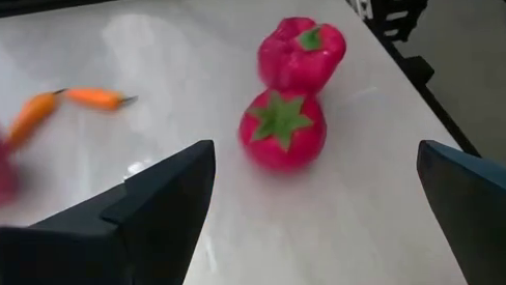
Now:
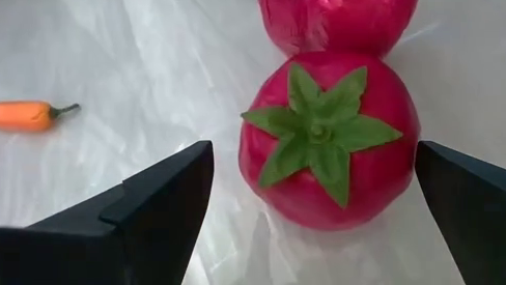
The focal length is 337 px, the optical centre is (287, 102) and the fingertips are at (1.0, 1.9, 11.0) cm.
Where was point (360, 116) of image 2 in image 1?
[299, 115]
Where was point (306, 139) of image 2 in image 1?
[273, 123]
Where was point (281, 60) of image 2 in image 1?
[262, 89]
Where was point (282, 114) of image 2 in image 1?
[263, 112]
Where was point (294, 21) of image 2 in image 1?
[274, 70]
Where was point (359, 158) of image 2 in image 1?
[295, 134]
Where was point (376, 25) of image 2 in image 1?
[312, 79]
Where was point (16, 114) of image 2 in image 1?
[95, 98]
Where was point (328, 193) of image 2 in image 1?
[281, 147]
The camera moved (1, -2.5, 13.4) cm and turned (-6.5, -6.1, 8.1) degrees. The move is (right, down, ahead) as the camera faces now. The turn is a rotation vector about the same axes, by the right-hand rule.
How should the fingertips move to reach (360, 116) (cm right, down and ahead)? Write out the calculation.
In image 1: (299, 115)
Lens distortion: small
Without the rotation = (299, 115) rotated by (6.5, 6.1, -8.1) degrees = (334, 72)
Disparity in y = 72 - 116 = -44 px
Pixels from centre = 72 - 102 = -30 px
Depth = (focal length * move down - pixels from centre * move ahead) / disparity = (337 * (-2.5) - (-30) * 13.4) / (-44) = (-842.5 - (-402)) / (-44) = -440.5 / (-44) = 10.0 cm
Right of the camera = (x - centre x) * depth / focal length = (360 - 287) * 10.0 / 337 = 2.2 cm
Down from the camera = (y - centre y) * depth / focal length = (116 - 102) * 10.0 / 337 = 0.4 cm
Offset = (right, down, depth) - fingertips = (2.2, 0.4, 10.0) - (1.0, 1.9, 11.0) = (1.2, -1.5, -1.0) cm
Between the fingers? maybe
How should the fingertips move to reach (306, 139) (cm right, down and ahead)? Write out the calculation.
In image 1: (273, 123)
Lens distortion: small
Without the rotation = (273, 123) rotated by (6.5, 6.1, -8.1) degrees = (309, 84)
Disparity in y = 84 - 139 = -55 px
Pixels from centre = 84 - 102 = -18 px
Depth = (focal length * move down - pixels from centre * move ahead) / disparity = (337 * (-2.5) - (-18) * 13.4) / (-55) = (-842.5 - (-241.2)) / (-55) = -601.3 / (-55) = 10.9 cm
Right of the camera = (x - centre x) * depth / focal length = (306 - 287) * 10.9 / 337 = 0.6 cm
Down from the camera = (y - centre y) * depth / focal length = (139 - 102) * 10.9 / 337 = 1.2 cm
Offset = (right, down, depth) - fingertips = (0.6, 1.2, 10.9) - (1.0, 1.9, 11.0) = (-0.4, -0.7, -0.1) cm
Between the fingers? yes
